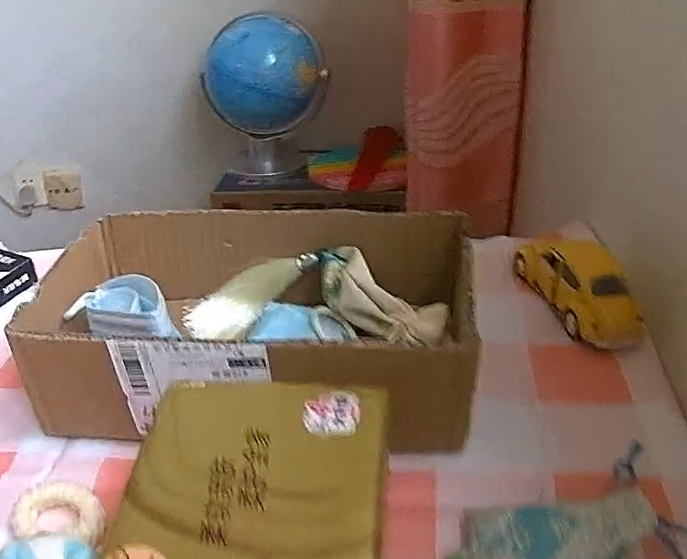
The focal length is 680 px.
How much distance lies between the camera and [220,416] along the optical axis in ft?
0.85

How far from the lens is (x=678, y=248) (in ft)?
1.23

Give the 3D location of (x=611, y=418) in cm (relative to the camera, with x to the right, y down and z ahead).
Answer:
(14.2, 7.0, 33.9)

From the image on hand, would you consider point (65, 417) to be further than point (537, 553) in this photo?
Yes

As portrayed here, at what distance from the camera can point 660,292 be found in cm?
39.5

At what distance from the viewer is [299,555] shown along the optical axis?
0.653 ft

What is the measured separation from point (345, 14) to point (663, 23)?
90.5cm

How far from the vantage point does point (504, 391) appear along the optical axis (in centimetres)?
36.1

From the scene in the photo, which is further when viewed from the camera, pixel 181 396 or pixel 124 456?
pixel 124 456

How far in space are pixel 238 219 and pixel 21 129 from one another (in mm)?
1155

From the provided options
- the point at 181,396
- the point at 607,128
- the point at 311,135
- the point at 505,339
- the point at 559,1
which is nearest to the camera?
the point at 181,396

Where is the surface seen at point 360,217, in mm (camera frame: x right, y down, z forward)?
(10, -37, 403)

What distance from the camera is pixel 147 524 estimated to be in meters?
0.21

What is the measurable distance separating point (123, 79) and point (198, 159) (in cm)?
23.0

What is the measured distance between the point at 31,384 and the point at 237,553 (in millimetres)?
174

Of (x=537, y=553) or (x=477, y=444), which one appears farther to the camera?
(x=477, y=444)

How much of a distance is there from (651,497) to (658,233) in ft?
0.61

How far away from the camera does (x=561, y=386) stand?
36.4 cm

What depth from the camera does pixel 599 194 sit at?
21.33 inches

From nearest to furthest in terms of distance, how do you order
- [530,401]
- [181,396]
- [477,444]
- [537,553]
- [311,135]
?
[537,553] → [181,396] → [477,444] → [530,401] → [311,135]

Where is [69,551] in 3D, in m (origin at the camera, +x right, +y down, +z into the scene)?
(-0.104, 0.096, 0.226)

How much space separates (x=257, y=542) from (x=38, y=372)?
169 mm

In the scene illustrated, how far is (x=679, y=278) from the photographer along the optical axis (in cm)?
36.8
